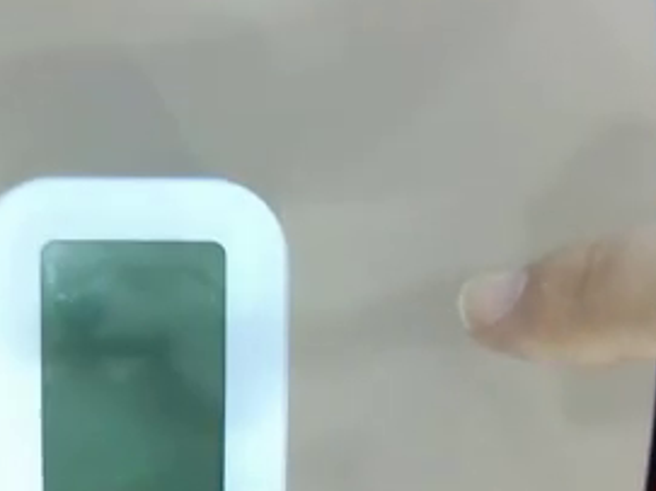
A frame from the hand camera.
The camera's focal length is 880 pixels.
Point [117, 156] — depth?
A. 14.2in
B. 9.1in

B

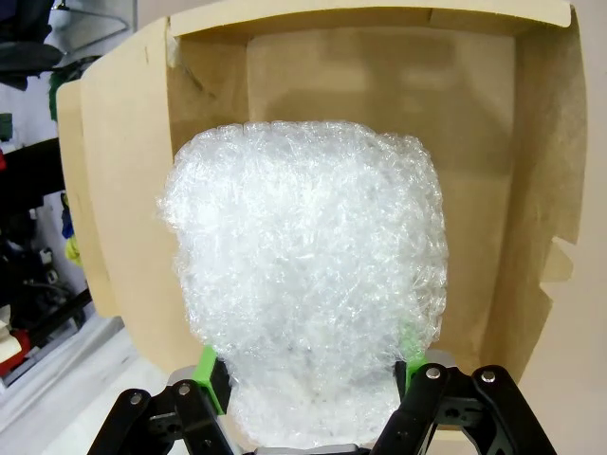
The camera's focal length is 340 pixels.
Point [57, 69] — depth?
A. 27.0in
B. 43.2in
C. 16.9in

B

